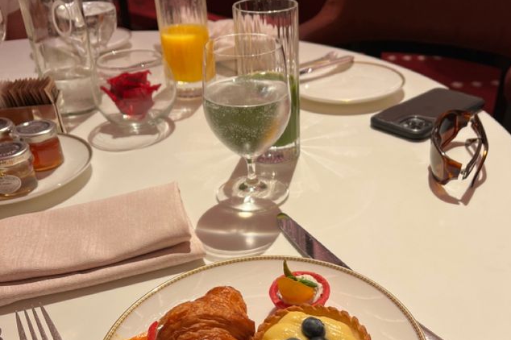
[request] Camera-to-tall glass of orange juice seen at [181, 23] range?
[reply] Approximately 962 mm.
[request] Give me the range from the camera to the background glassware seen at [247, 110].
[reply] Maybe 640 mm.
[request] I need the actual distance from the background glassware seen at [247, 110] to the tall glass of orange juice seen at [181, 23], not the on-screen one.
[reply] The distance is about 375 mm.
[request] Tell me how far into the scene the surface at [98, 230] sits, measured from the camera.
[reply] Close to 606 mm.
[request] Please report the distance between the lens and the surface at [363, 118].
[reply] About 846 mm from the camera.
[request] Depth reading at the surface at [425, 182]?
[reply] That's 704 mm.
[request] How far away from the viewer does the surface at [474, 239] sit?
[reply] Roughly 616 mm.
